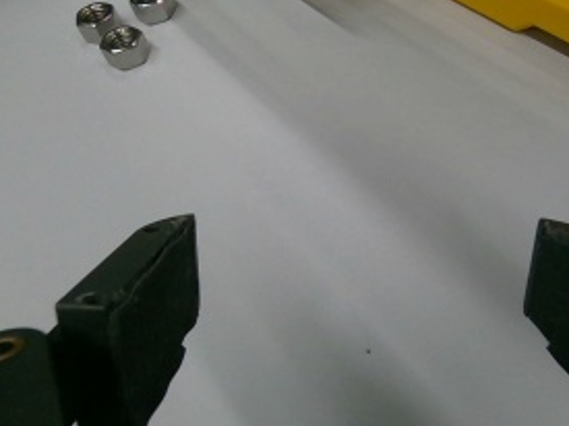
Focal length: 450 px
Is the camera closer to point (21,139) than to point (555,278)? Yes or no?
no
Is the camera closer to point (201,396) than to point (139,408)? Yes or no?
no
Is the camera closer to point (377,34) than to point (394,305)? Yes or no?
no
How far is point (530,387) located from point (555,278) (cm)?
I get 6.8 cm.
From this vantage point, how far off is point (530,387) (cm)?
Approximately 13.3 cm.
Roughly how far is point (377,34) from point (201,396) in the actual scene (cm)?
Looks like 18.6 cm.
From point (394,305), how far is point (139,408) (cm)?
Straight line: 10.2 cm.
